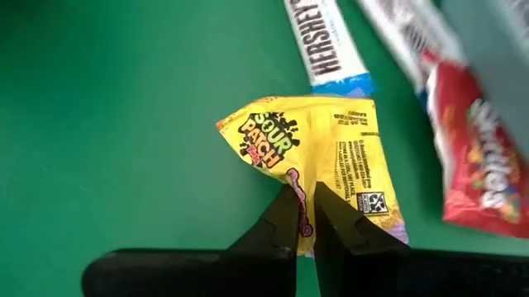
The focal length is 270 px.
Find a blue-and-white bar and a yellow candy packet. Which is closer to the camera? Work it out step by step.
Blue-and-white bar: at (324, 41), depth ~ 14.3 cm
Yellow candy packet: at (314, 157), depth ~ 10.7 cm
Depths: 10.7 < 14.3
Answer: yellow candy packet
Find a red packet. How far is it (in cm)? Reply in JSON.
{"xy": [478, 166], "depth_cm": 12.8}
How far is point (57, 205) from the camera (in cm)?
13.6
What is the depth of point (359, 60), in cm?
13.9
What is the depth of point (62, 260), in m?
0.130
